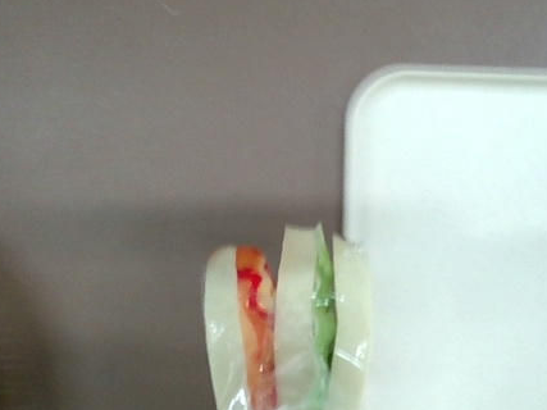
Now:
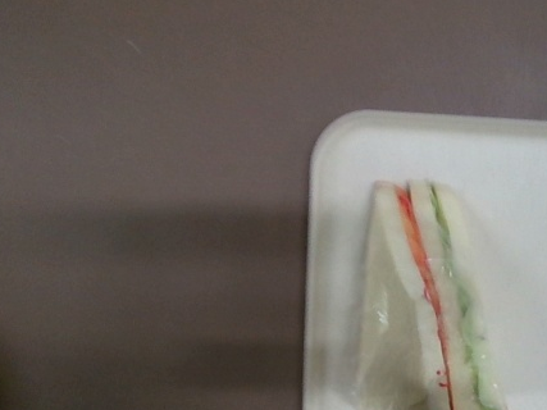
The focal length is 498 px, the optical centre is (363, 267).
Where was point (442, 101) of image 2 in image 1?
[476, 56]
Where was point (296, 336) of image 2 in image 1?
hidden
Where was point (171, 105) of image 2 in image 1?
[206, 67]
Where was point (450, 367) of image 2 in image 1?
moved
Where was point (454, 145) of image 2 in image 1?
[488, 100]
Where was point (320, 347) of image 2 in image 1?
hidden
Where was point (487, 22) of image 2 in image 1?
out of view
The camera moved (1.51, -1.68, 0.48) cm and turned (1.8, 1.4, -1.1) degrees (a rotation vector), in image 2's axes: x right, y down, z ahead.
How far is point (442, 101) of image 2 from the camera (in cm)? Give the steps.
Match in image 1: (476, 56)
Lens distortion: small
With the camera's turn undone = (476, 56) rotated by (-1.8, -1.4, 1.1) degrees = (466, 77)
Parallax in x = 466 - 442 = 24 px
Pixels from centre = 466 - 363 = 103 px
Depth = (focal length · move right - pixels from centre · move ahead) / parallax = (498 · 1.51 - 103 · 0.48) / 24 = (751.98 - 49.44) / 24 = 702.54 / 24 = 29.3 cm
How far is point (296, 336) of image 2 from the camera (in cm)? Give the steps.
Match in image 1: hidden, so can't triangulate
Estimated depth ≈ 32.0 cm
